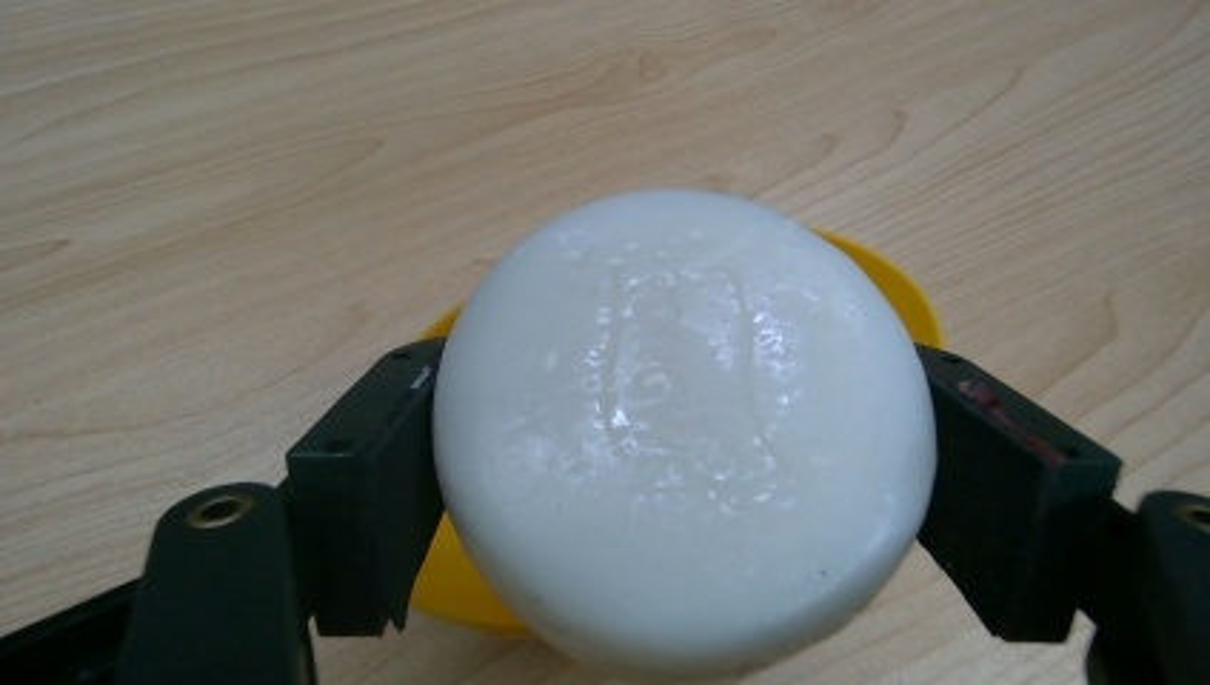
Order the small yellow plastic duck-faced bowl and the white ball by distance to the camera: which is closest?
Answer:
the white ball
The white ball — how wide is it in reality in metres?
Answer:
~0.059m
